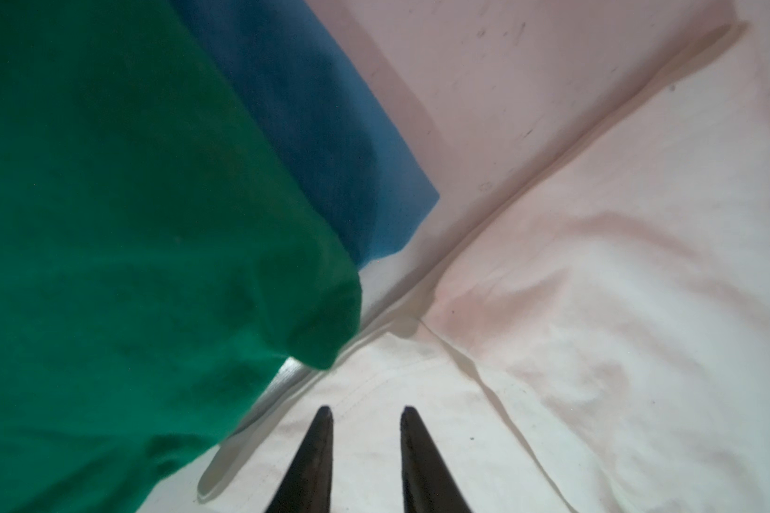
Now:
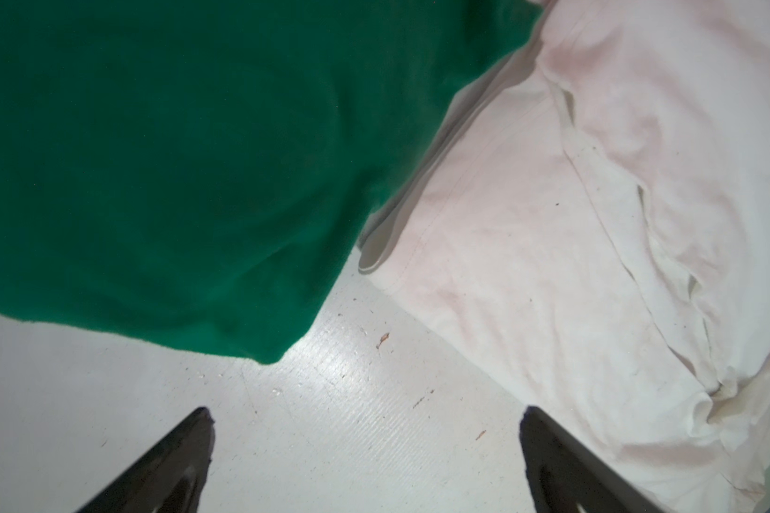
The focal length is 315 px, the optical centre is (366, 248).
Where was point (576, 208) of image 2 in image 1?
[497, 448]
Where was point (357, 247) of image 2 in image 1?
[209, 454]
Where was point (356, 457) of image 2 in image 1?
out of view
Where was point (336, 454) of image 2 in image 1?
out of view
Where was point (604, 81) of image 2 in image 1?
[538, 325]
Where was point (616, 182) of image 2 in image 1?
[557, 426]
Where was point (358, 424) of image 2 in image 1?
out of view
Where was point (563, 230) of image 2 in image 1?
[479, 466]
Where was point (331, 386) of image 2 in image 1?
out of view
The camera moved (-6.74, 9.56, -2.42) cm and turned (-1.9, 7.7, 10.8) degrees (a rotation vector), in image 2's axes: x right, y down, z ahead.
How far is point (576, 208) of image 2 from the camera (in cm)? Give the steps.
Match in image 1: (497, 448)
Lens distortion: small, but non-square pixels can throw off triangulation
Estimated depth: about 18.8 cm
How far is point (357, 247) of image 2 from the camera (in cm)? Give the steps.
Match in image 1: (209, 454)
Lens distortion: small, but non-square pixels can throw off triangulation
Estimated depth: about 15.9 cm
